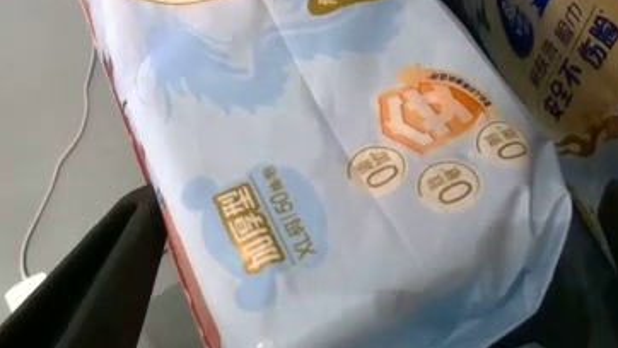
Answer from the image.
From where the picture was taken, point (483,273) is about 9.3 cm away.
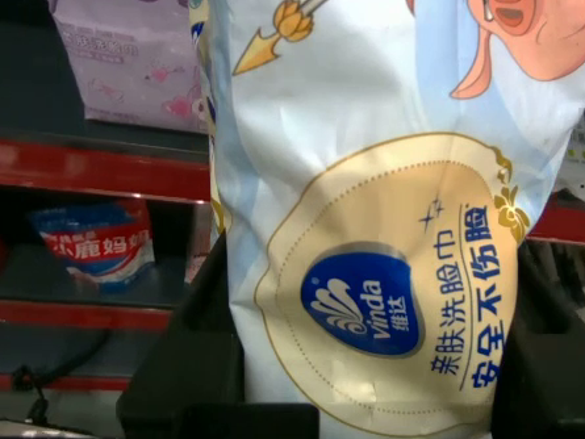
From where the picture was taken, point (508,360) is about 7.5 cm away.
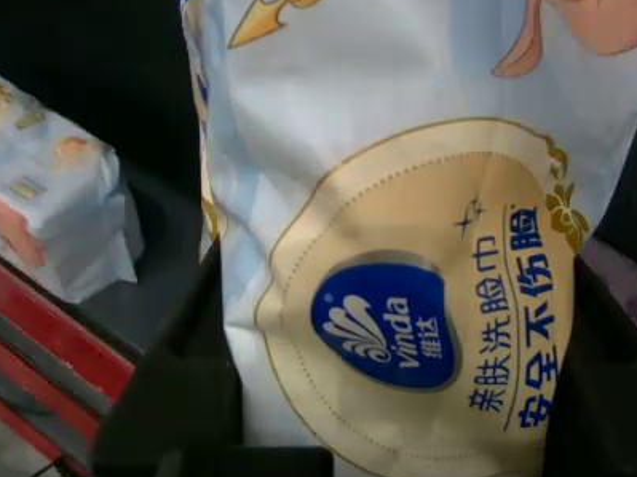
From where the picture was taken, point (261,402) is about 7.7 cm away.
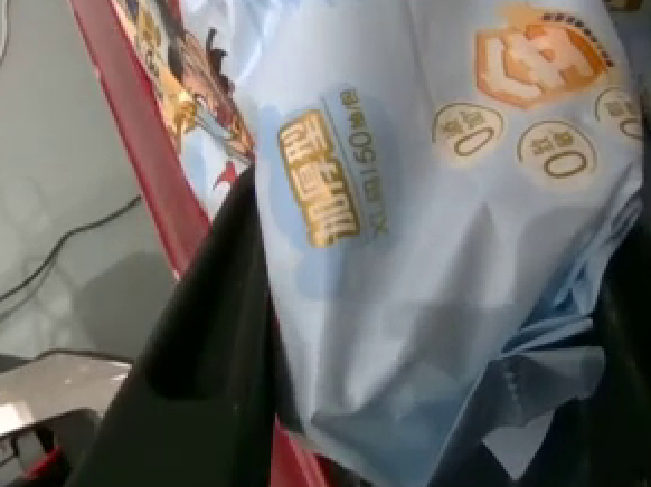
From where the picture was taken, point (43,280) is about 119.9 cm away.
